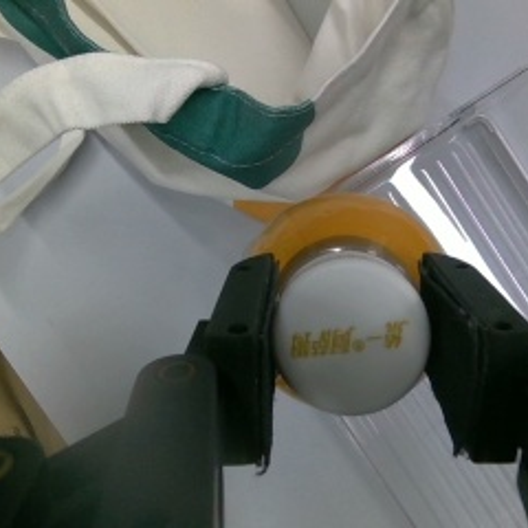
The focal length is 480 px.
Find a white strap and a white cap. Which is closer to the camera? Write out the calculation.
White strap: at (93, 91), depth ≈ 15.3 cm
White cap: at (353, 320), depth ≈ 8.6 cm
Comparison: 8.6 < 15.3
Answer: white cap
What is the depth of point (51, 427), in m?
0.385
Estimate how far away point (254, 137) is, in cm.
15.7
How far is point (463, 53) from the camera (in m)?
0.272
